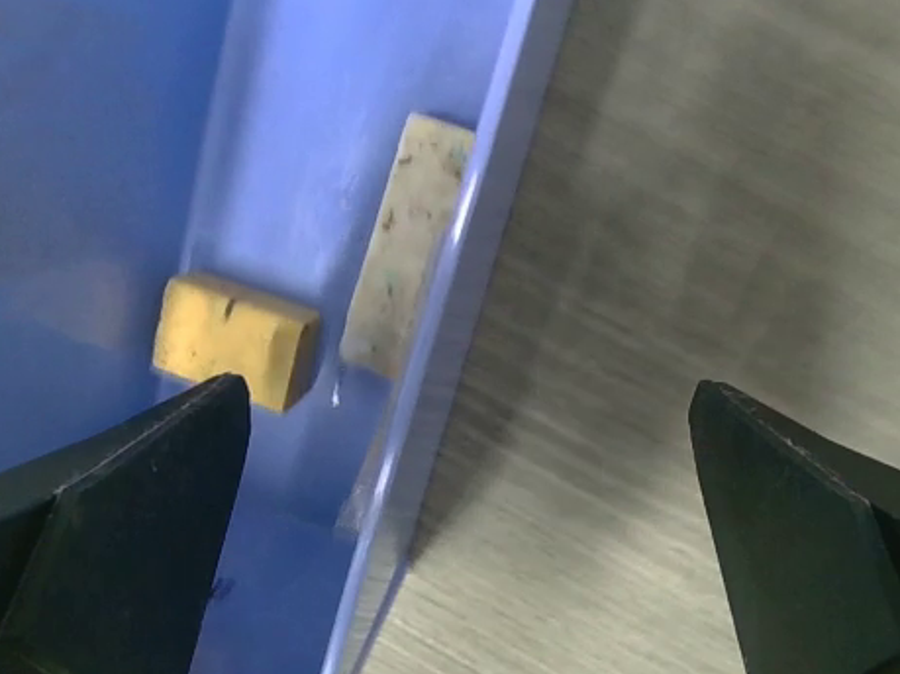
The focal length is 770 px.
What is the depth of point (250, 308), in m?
0.161
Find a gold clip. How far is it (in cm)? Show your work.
Location: (238, 330)
Edges: (162, 314), (315, 368)
Span in pixels = sqrt((315 - 162)**2 + (368 - 314)**2) = 162 px
Actual span ~ 3.5 cm
Depth = focal length * actual span / span in pixels = 770 * 3.5 / 162 = 16.6 cm
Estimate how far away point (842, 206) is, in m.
0.151
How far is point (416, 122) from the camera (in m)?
0.151
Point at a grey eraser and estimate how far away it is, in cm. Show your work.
Location: (402, 240)
Edges: (368, 368), (444, 121)
Span in pixels = sqrt((444 - 368)**2 + (368 - 121)**2) = 258 px
Actual span ~ 5.4 cm
Depth = focal length * actual span / span in pixels = 770 * 5.4 / 258 = 16.1 cm
